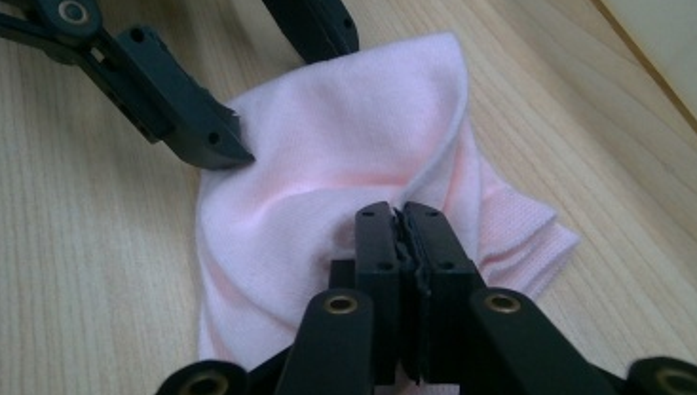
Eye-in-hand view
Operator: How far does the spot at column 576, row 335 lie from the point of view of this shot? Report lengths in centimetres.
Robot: about 11.0 cm
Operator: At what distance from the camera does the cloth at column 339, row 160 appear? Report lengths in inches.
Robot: about 4.1 in
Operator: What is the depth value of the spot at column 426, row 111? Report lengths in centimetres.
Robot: about 9.9 cm
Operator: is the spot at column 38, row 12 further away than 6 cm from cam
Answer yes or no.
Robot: yes
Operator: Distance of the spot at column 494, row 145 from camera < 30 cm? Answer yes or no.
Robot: yes
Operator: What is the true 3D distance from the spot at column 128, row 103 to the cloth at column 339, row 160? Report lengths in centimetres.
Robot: about 5.3 cm
